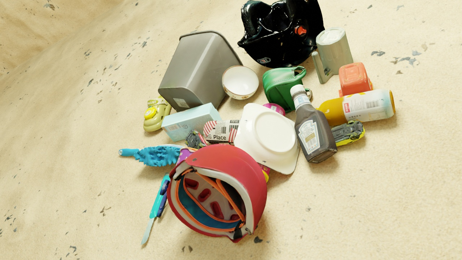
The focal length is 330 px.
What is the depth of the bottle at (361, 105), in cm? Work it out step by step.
Edges: (317, 109), (393, 97)
Real span ≈ 18.0 cm
Span in pixels = √((393 - 317)² + (109 - 97)²) = 77 px
Depth = focal length · real span / span in pixels = 330 · 18.0 / 77 = 77.1 cm
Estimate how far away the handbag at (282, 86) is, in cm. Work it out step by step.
Edges: (286, 67), (286, 112)
Real span ≈ 12.0 cm
Span in pixels = 112 - 67 = 45 px
Depth = focal length · real span / span in pixels = 330 · 12.0 / 45 = 88.0 cm
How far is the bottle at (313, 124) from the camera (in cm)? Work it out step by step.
Edges: (296, 84), (324, 160)
Real span ≈ 18.9 cm
Span in pixels = √((324 - 296)² + (160 - 84)²) = 81 px
Depth = focal length · real span / span in pixels = 330 · 18.9 / 81 = 77.0 cm
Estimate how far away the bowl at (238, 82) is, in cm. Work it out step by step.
Edges: (221, 82), (259, 82)
Real span ≈ 11.6 cm
Span in pixels = 259 - 221 = 38 px
Depth = focal length · real span / span in pixels = 330 · 11.6 / 38 = 100.7 cm
